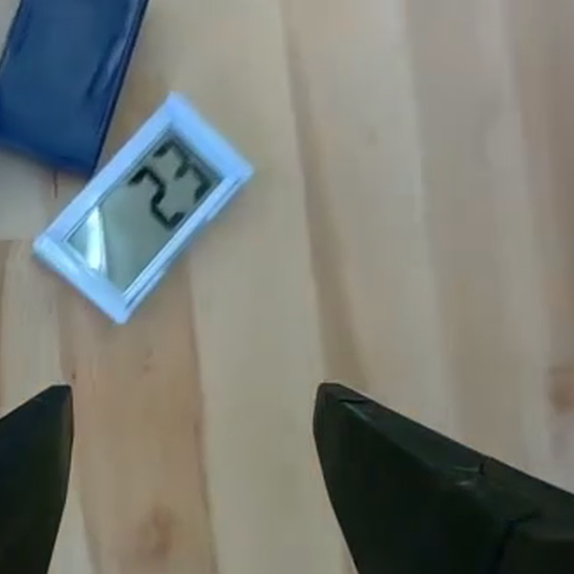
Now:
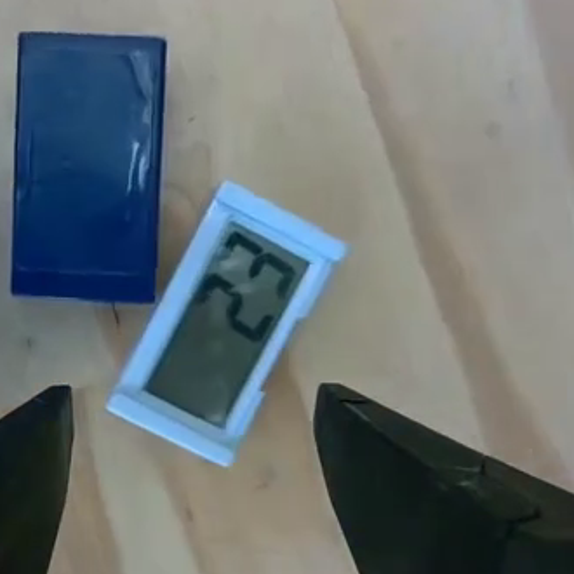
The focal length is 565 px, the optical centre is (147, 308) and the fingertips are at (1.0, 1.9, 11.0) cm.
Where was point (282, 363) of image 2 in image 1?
[182, 254]
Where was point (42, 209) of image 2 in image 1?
[22, 72]
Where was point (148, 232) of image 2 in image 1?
[101, 119]
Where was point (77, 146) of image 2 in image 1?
[65, 29]
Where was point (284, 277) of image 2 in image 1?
[201, 185]
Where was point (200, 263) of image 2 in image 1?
[138, 153]
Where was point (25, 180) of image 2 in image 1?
[15, 45]
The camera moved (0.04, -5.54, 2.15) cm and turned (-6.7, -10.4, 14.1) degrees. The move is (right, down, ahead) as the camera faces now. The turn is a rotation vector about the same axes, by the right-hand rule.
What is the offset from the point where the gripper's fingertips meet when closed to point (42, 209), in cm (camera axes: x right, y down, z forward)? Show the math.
In image 1: (22, 72)
Lens distortion: small
With the camera's turn undone = (22, 72) rotated by (6.7, 10.4, -14.1) degrees = (59, 27)
Disparity in y = 27 - 209 = -182 px
Pixels from centre = 27 - 308 = -281 px
Depth = (focal length * move down - pixels from centre * move ahead) / disparity = (565 * (-5.54) - (-281) * 2.15) / (-182) = (-3130.1 - (-604.15)) / (-182) = -2525.95 / (-182) = 13.9 cm
Right of the camera = (x - centre x) * depth / focal length = (42 - 147) * 13.9 / 565 = -2.6 cm
Down from the camera = (y - centre y) * depth / focal length = (209 - 308) * 13.9 / 565 = -2.4 cm
Offset = (right, down, depth) - fingertips = (-2.6, -2.4, 13.9) - (1.0, 1.9, 11.0) = (-3.6, -4.3, 2.9) cm
Would the fingertips close on that exact spot? no
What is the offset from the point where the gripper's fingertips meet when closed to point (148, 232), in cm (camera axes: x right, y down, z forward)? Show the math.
In image 1: (101, 119)
Lens distortion: small
With the camera's turn undone = (101, 119) rotated by (6.7, 10.4, -14.1) degrees = (148, 49)
Disparity in y = 49 - 232 = -183 px
Pixels from centre = 49 - 308 = -259 px
Depth = (focal length * move down - pixels from centre * move ahead) / disparity = (565 * (-5.54) - (-259) * 2.15) / (-183) = (-3130.1 - (-556.85)) / (-183) = -2573.25 / (-183) = 14.1 cm
Right of the camera = (x - centre x) * depth / focal length = (148 - 147) * 14.1 / 565 = 0.0 cm
Down from the camera = (y - centre y) * depth / focal length = (232 - 308) * 14.1 / 565 = -1.9 cm
Offset = (right, down, depth) - fingertips = (0.0, -1.9, 14.1) - (1.0, 1.9, 11.0) = (-1.0, -3.8, 3.1) cm
Would the fingertips close on that exact spot? no
